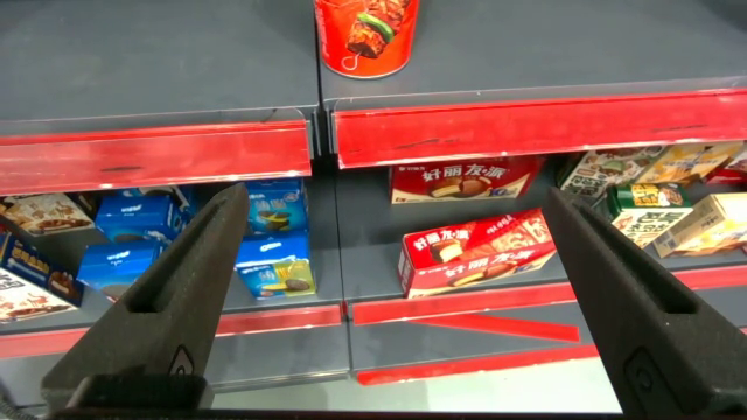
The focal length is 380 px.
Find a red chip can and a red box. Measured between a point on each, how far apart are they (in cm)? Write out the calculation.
Red chip can: pixel (367, 27), depth ≈ 23.4 cm
Red box: pixel (458, 256), depth ≈ 54.1 cm
Gap across the image ≈ 21.7 cm
Depth gap = 54.1 - 23.4 = 30.7 cm
Total distance = √(gap across the image² + depth gap²) = √(21.7² + 30.7²) = 37.6 cm
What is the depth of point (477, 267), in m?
0.572
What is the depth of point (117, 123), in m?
0.247
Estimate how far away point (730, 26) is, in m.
0.310
